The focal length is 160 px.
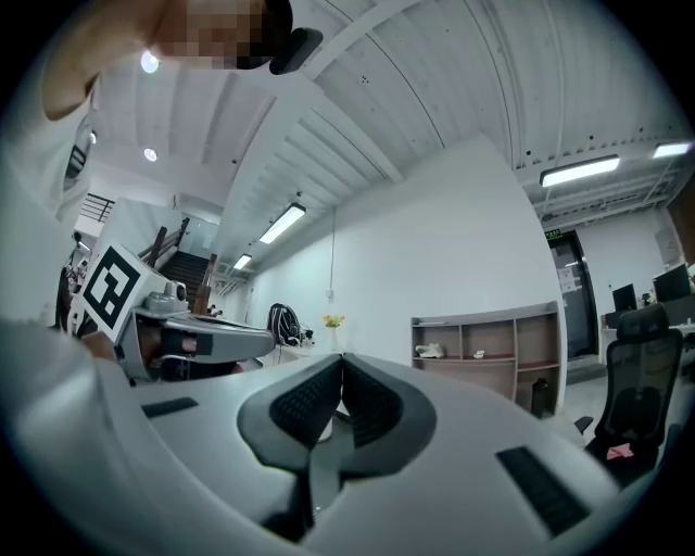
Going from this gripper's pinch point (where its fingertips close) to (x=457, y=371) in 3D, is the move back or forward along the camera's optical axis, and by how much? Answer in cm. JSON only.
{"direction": "forward", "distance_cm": 74.6}

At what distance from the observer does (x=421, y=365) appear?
103.2cm

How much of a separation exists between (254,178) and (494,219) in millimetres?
2226

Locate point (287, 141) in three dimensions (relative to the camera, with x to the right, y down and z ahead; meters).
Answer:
(-0.606, -1.377, 1.370)

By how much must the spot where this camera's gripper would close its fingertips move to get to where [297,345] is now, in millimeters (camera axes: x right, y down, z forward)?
(-462, 628, 1365)

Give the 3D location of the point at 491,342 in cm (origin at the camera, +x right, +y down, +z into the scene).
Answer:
(88.6, 41.3, 76.6)

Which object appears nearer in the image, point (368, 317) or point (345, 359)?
point (345, 359)

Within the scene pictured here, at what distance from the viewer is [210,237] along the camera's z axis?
4.129m

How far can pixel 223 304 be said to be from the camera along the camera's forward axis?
5374 millimetres

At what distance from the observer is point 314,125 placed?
1.233 metres

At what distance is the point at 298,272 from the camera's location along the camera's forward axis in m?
2.649

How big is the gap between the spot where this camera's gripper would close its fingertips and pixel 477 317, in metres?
1.132

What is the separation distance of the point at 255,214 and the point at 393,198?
222.0cm

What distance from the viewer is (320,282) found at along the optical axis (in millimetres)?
2122

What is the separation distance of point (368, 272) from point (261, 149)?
5.096 ft

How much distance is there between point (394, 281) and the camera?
1372 mm

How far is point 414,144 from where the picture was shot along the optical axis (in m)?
1.331

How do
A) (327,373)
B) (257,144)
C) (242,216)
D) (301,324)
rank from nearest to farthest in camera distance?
(327,373), (257,144), (301,324), (242,216)

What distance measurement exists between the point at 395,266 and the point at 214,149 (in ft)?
10.496

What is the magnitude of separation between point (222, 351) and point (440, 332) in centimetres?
122.0

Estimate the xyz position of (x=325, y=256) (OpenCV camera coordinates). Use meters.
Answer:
(-0.278, -0.244, 2.183)

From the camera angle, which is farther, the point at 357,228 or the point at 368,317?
the point at 357,228

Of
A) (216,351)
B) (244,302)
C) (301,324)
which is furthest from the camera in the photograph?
(244,302)

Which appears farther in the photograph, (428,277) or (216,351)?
(428,277)

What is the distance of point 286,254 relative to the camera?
3186 mm

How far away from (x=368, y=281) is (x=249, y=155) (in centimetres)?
168.5

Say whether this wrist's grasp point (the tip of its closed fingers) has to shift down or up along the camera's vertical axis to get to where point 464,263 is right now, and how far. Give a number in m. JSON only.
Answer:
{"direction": "up", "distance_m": 0.134}
